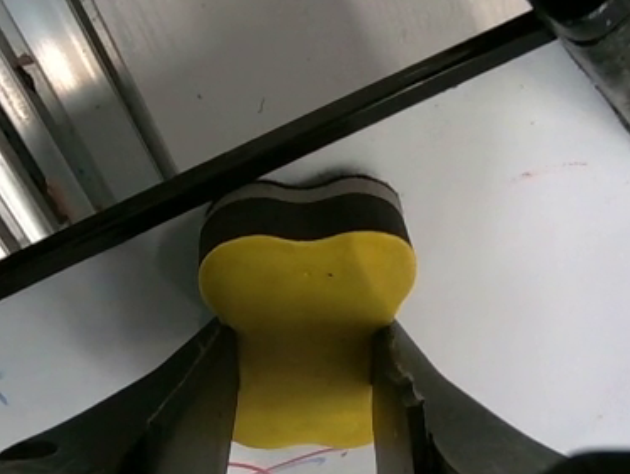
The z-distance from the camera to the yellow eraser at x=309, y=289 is 13 cm.
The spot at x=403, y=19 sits 24 cm from the camera.
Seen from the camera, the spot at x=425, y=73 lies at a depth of 13 cm.
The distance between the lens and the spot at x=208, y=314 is 15 cm.
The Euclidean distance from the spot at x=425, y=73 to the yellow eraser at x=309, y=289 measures 5 cm.
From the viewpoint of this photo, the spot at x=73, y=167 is 24 cm away.
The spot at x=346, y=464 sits 23 cm from the camera.
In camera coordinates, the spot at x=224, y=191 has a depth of 13 cm.
